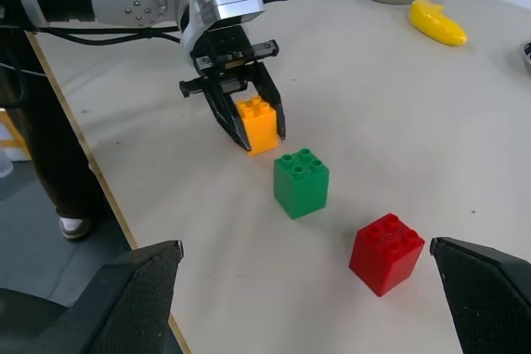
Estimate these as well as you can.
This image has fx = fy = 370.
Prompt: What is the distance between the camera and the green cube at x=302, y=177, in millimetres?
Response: About 272 millimetres.

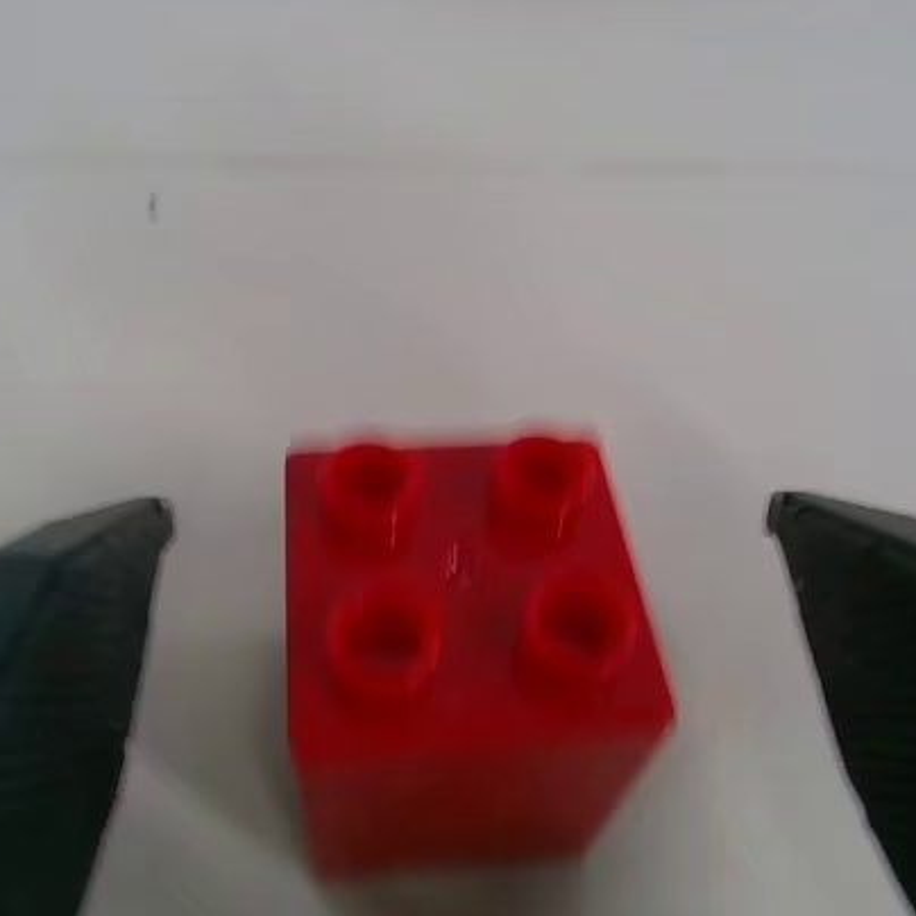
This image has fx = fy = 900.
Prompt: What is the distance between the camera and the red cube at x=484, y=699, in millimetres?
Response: About 83 millimetres.

